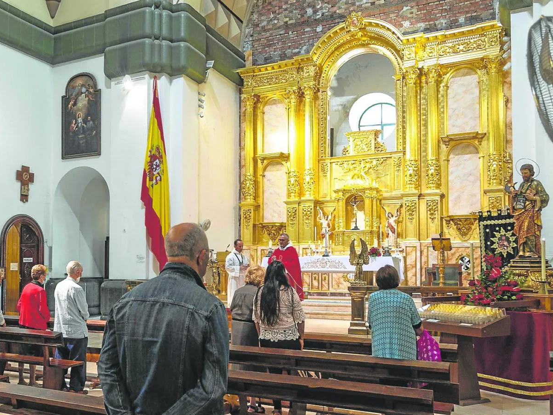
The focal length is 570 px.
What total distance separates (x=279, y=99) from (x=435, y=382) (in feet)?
41.9

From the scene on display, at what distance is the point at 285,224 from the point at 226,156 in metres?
2.54

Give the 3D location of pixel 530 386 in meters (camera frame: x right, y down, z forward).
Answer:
(2.81, 1.98, 6.29)

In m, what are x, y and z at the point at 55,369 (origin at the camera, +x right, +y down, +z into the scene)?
(-2.48, 1.82, 6.34)

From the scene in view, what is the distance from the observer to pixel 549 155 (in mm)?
10838

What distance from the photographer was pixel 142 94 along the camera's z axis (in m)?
13.4

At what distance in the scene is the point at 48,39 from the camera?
48.4ft

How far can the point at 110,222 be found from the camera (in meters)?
13.7

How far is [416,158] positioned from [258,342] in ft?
31.3

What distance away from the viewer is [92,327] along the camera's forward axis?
821 cm

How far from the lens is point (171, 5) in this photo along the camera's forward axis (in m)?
13.6

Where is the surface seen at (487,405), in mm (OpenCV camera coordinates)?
(2234, 2090, 6018)

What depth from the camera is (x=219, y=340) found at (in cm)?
230

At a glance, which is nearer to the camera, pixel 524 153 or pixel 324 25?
pixel 524 153

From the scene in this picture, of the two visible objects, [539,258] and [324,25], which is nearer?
[539,258]

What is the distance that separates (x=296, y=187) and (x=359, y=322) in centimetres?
663

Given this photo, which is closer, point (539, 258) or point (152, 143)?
point (539, 258)

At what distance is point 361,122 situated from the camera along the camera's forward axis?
18710mm

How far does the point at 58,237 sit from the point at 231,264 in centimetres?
560

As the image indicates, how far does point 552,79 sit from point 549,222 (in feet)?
28.6

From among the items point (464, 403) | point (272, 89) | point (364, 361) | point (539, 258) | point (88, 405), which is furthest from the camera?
point (272, 89)

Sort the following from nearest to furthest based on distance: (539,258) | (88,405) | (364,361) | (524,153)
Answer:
(88,405), (364,361), (539,258), (524,153)

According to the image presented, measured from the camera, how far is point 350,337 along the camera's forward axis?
6034 mm
